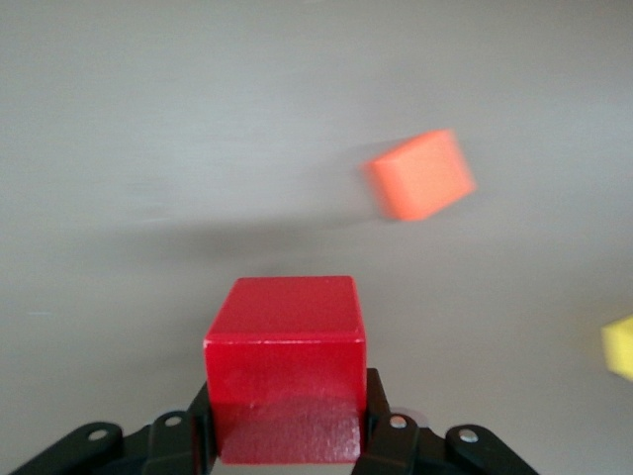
How far into the scene is the cube at 284,368, counting from the camera? (Unit: mm)
Answer:
118mm
How far into the scene is the surface at 45,183, counting from the camera? (Unit: mm)
Answer:
269mm
How far into the scene is the surface at 493,92, counting from the camera? (Unit: mm)
Answer:
321mm
How far into the scene is the surface at 213,368, counting from the camera? (Unit: mm)
Answer:
120mm
How far into the scene is the surface at 18,87, counting from the camera? (Unit: mm)
Answer:
259mm
How far into the scene is the surface at 426,289, counting from the camera? (Unit: mm)
Answer:
335mm
What's the z-distance of the surface at 612,154 from the camera? (Unit: mm)
Answer:
350mm
